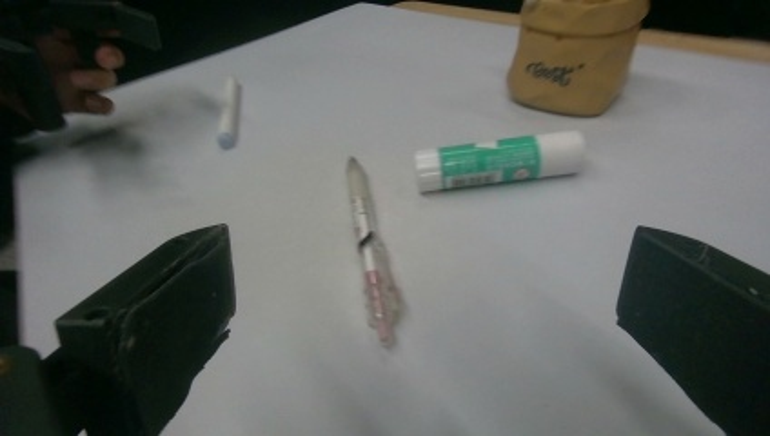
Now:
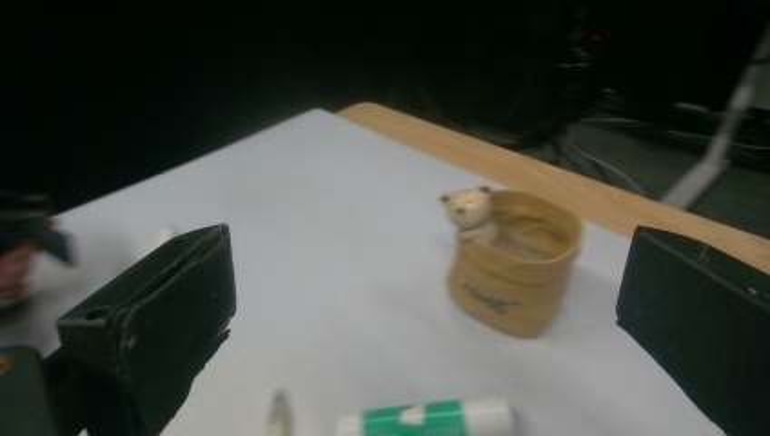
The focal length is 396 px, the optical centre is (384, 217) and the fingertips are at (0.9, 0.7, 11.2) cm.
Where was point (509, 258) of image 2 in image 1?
[577, 7]
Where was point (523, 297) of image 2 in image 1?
[590, 56]
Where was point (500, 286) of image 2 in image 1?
[565, 49]
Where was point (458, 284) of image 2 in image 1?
[521, 70]
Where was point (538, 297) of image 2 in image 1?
[606, 52]
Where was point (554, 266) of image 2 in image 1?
[625, 7]
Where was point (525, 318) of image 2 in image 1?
[590, 86]
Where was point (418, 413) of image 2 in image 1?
[491, 144]
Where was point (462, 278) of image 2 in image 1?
[525, 60]
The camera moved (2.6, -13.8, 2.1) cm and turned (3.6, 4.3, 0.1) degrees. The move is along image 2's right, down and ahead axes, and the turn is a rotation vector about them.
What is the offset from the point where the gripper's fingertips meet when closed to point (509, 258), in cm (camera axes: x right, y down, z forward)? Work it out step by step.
Match in image 1: (577, 7)
Lens distortion: small
Without the rotation = (577, 7) rotated by (-3.6, -4.3, -0.1) degrees = (536, 44)
Parallax in y = 44 - 258 = -214 px
Pixels from centre = 44 - 217 = -173 px
Depth = (focal length * move down - pixels from centre * move ahead) / parallax = (396 * (-13.8) - (-173) * 2.1) / (-214) = (-5464.8 - (-363.3)) / (-214) = -5101.5 / (-214) = 23.8 cm
Right of the camera = (x - centre x) * depth / focal length = (509 - 384) * 23.8 / 396 = 7.5 cm
Down from the camera = (y - centre y) * depth / focal length = (258 - 217) * 23.8 / 396 = 2.5 cm
From the fingertips = (right, down, depth) - fingertips = (7.5, 2.5, 23.8) - (0.9, 0.7, 11.2) = (6.6, 1.8, 12.6) cm
Between the fingers? no
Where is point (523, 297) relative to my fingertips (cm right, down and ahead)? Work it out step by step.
Match in image 1: (590, 56)
Lens distortion: small
Without the rotation = (590, 56) rotated by (-3.6, -4.3, -0.1) degrees = (549, 89)
Parallax in y = 89 - 297 = -208 px
Pixels from centre = 89 - 217 = -128 px
Depth = (focal length * move down - pixels from centre * move ahead) / parallax = (396 * (-13.8) - (-128) * 2.1) / (-208) = (-5464.8 - (-268.8)) / (-208) = -5196 / (-208) = 25.0 cm
Right of the camera = (x - centre x) * depth / focal length = (523 - 384) * 25.0 / 396 = 8.8 cm
Down from the camera = (y - centre y) * depth / focal length = (297 - 217) * 25.0 / 396 = 5.1 cm
From the fingertips = (right, down, depth) - fingertips = (8.8, 5.1, 25.0) - (0.9, 0.7, 11.2) = (7.9, 4.4, 13.8) cm
Between the fingers? no
